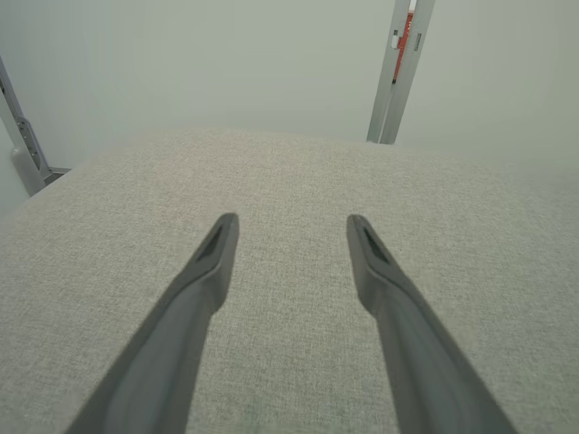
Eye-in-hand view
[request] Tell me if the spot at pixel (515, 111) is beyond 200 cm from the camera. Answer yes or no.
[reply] No
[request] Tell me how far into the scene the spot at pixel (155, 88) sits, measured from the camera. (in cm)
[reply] About 74.7 cm
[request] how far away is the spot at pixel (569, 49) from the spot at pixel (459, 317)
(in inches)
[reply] About 30.6 in
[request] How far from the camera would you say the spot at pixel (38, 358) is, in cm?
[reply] About 17.4 cm
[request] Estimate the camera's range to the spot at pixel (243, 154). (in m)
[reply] About 0.385 m
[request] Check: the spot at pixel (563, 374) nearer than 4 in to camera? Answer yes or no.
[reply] No
